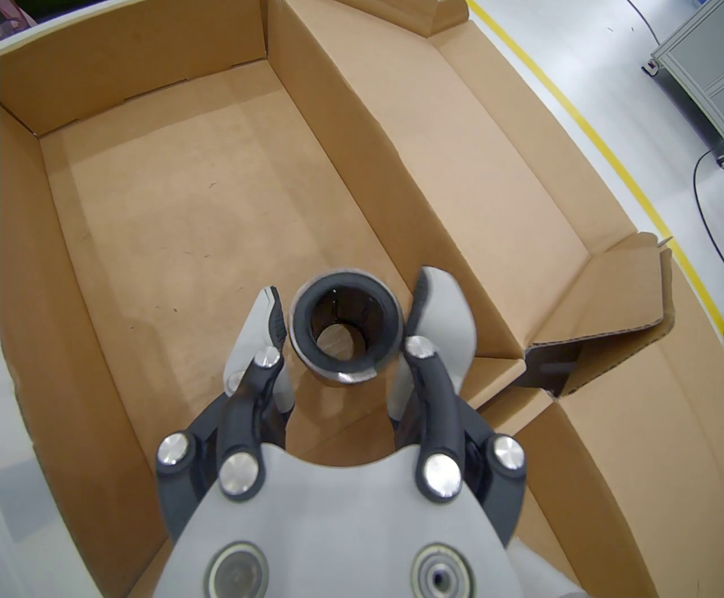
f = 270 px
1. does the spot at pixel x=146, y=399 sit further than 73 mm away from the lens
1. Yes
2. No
1
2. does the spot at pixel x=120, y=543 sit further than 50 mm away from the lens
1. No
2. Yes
2
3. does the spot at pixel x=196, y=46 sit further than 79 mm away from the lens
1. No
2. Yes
2
